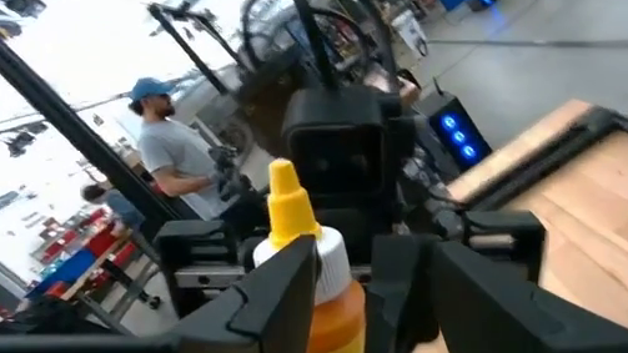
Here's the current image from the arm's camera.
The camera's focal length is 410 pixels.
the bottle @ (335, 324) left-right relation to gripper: Left
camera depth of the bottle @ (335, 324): 110 mm
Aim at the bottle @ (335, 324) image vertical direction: Down
